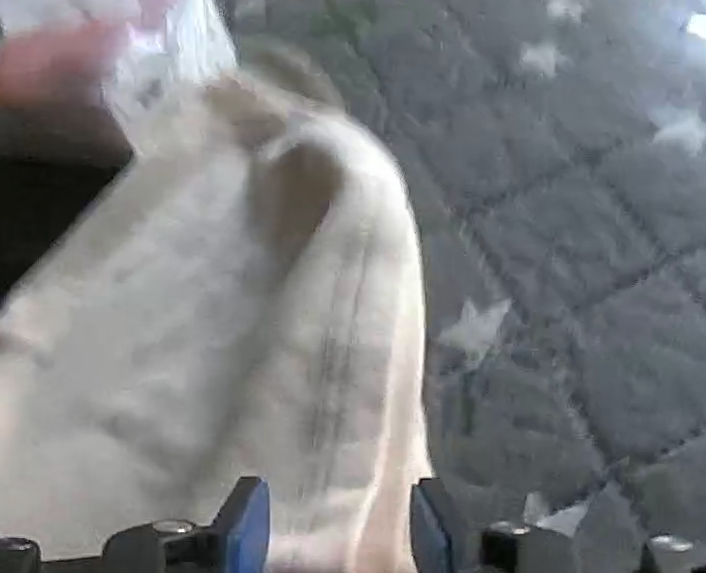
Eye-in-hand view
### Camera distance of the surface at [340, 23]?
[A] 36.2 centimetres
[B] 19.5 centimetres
A

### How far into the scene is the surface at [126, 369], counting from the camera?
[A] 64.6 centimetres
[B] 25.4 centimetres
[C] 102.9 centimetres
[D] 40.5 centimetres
B

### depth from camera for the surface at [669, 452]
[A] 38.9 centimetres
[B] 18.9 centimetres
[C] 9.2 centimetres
B

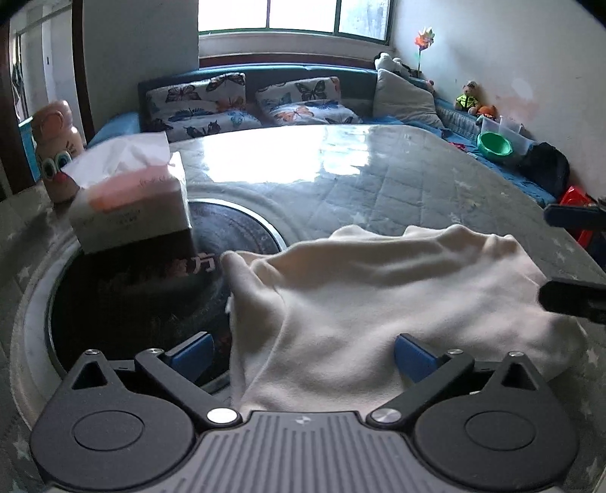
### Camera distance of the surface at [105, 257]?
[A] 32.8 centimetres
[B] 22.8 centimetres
B

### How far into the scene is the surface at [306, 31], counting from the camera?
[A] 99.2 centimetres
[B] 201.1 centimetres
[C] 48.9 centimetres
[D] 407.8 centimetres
B

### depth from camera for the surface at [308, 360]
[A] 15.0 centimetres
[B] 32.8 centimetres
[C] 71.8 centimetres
A

